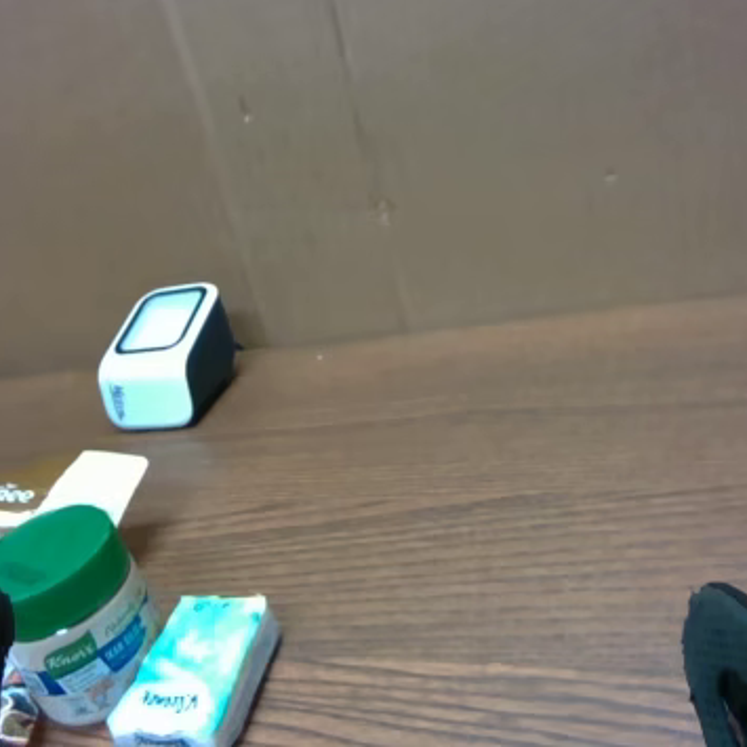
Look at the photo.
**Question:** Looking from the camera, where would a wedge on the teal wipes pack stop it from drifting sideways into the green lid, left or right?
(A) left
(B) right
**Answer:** A

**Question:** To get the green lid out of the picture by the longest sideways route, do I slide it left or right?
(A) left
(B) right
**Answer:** B

